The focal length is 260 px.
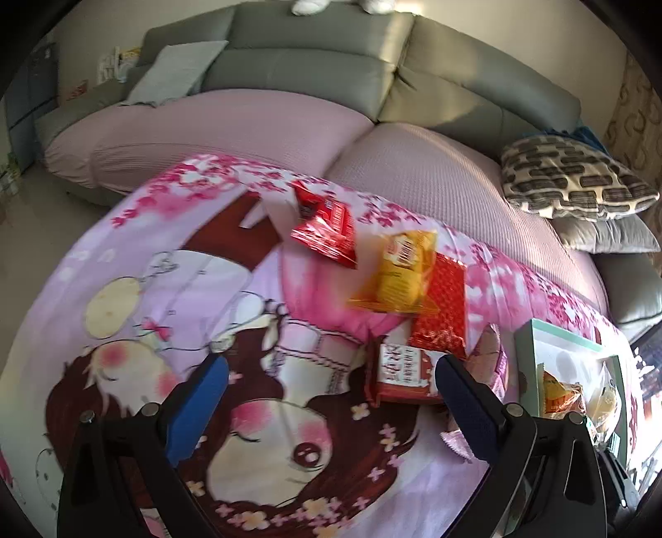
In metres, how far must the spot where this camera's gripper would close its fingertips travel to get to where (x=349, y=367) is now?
0.062

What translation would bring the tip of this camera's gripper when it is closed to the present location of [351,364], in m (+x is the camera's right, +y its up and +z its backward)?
(0.017, -0.025, -0.055)

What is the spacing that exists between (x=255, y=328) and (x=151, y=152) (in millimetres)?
535

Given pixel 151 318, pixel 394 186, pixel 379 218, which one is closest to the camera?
pixel 151 318

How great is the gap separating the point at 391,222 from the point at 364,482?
0.270 metres

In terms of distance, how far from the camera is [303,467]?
135 mm

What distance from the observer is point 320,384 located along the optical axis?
0.173m

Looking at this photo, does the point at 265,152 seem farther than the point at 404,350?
Yes

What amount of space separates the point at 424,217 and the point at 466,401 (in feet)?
0.976

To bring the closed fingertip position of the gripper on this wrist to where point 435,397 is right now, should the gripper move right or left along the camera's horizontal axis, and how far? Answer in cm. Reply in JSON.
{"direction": "right", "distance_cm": 7.5}

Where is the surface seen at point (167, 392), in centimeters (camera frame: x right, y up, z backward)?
(-11.6, -7.7, -14.2)

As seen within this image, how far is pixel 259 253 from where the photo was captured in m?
0.221

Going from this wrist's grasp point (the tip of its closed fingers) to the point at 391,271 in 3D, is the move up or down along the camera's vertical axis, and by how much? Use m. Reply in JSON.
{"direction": "up", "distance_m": 0.046}

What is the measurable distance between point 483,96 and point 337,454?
1043mm

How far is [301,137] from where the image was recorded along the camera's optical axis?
46.4cm

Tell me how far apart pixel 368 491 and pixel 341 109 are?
2.880 ft

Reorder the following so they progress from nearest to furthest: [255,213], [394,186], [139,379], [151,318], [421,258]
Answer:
1. [139,379]
2. [151,318]
3. [421,258]
4. [255,213]
5. [394,186]

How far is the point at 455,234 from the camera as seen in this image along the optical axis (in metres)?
0.317

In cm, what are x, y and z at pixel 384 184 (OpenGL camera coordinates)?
(8.7, 16.1, -38.1)

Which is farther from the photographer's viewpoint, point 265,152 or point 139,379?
point 265,152

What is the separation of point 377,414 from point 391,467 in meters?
0.043

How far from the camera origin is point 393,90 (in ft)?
2.182

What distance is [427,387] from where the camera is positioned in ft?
0.524

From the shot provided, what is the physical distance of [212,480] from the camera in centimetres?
11.7

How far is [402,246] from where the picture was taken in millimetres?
217

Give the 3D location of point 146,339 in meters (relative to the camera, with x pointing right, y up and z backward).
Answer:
(-0.139, -0.042, -0.153)

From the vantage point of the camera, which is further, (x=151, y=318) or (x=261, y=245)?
(x=261, y=245)
